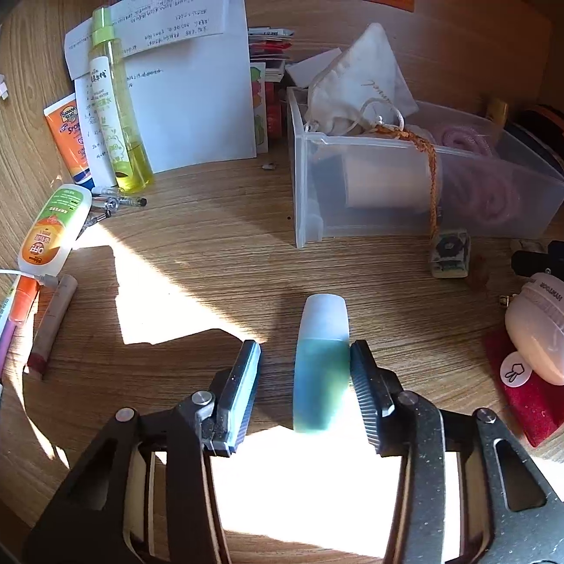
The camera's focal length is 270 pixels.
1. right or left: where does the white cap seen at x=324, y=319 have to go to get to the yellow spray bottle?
Left.
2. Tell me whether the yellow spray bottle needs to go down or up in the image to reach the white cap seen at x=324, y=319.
Down.
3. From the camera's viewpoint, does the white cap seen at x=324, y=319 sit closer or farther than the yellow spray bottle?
Closer.
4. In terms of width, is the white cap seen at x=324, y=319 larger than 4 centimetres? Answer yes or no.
No.
